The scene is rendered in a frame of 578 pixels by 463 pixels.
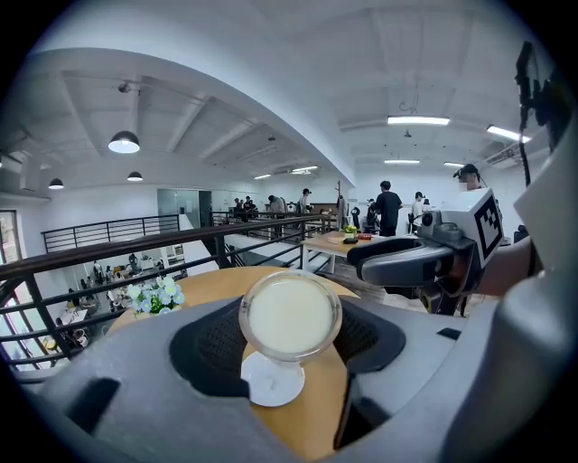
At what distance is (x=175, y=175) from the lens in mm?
4459

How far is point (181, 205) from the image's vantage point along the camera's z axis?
202.42 inches

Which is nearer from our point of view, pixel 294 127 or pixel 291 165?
pixel 294 127

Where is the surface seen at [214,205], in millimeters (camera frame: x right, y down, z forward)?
(-3556, -1148, 5949)

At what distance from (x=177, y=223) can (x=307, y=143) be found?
19.084ft

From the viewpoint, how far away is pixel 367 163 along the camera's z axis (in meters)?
5.16

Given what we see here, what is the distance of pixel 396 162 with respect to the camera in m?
3.92

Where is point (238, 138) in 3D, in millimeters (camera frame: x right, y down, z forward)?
(-1666, -3007, 3859)

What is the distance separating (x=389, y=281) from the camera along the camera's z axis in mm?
107

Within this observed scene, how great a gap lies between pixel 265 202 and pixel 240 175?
1906 mm

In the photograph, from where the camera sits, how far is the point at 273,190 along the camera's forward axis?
6.49 meters

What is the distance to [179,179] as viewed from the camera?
4632 mm

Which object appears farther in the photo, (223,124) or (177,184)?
(177,184)

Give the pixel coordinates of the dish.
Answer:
(268,381)

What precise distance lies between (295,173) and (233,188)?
318.2cm

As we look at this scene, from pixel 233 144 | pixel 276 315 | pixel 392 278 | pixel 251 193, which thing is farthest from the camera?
pixel 251 193

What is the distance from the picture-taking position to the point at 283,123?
4.556ft

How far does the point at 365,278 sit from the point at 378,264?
1.9 cm
